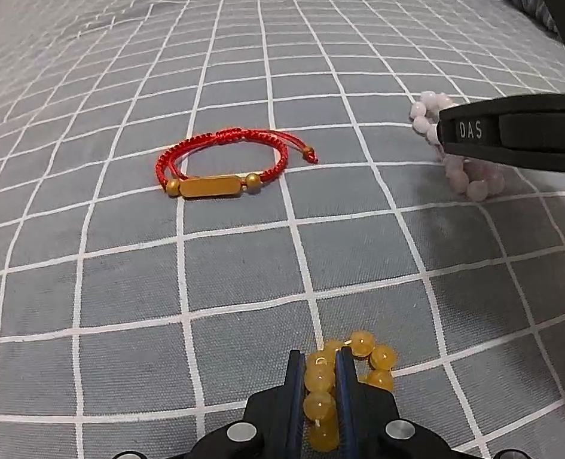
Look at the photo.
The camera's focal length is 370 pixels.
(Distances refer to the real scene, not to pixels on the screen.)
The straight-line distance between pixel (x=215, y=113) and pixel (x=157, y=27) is 9.6 inches.
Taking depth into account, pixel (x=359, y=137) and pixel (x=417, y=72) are 4.9 inches apart.
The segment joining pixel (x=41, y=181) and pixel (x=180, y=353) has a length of 6.0 inches.
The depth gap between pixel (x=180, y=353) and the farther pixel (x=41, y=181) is 2.6 inches.
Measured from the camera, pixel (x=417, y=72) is 10.8 inches away.
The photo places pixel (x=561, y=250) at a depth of 6.2 inches.
